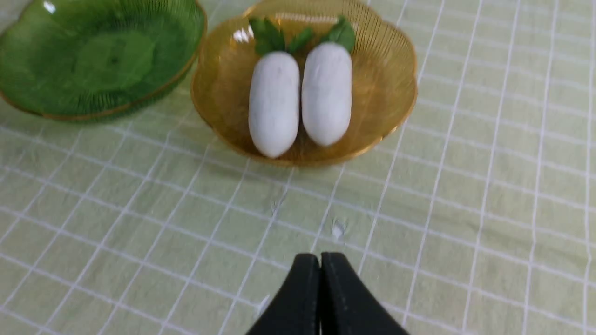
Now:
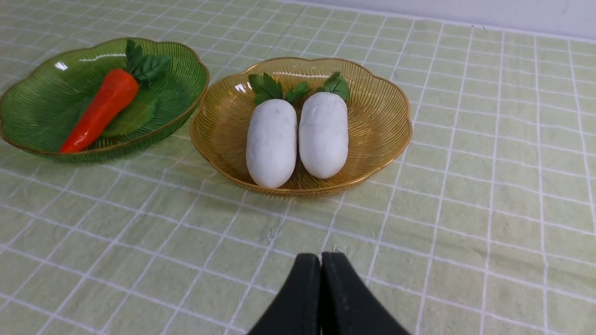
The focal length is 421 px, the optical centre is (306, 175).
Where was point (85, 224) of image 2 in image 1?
[94, 191]
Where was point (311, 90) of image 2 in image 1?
[314, 36]
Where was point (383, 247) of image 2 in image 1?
[381, 219]
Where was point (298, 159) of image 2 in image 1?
[300, 124]
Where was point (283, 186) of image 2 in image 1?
[285, 155]
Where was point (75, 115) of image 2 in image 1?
[70, 64]
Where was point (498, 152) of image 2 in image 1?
[503, 114]
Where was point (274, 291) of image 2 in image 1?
[276, 265]
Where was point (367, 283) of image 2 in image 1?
[363, 256]
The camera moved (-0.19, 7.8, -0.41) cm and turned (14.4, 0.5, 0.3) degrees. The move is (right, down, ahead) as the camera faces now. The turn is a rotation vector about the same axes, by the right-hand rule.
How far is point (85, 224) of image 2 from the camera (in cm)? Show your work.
Match in image 1: (94, 191)
Lens distortion: small
Without the rotation = (94, 191) rotated by (-14.4, -0.5, -0.3) degrees = (80, 302)
Shift in y = 302 - 224 = 78 px
Pixels from centre = 302 - 175 = 127 px
Depth = (focal length * move down - pixels from centre * move ahead) / shift = (421 * 7.8 - 127 * (-0.41)) / 78 = (3283.8 - (-52.07)) / 78 = 3335.87 / 78 = 42.8 cm
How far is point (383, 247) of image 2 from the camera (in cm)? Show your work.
Match in image 1: (381, 219)
Lens distortion: small
Without the rotation = (381, 219) rotated by (-14.4, -0.5, -0.3) degrees = (382, 331)
Shift in y = 331 - 247 = 84 px
Pixels from centre = 331 - 175 = 156 px
Depth = (focal length * move down - pixels from centre * move ahead) / shift = (421 * 7.8 - 156 * (-0.41)) / 84 = (3283.8 - (-63.96)) / 84 = 3347.76 / 84 = 39.9 cm
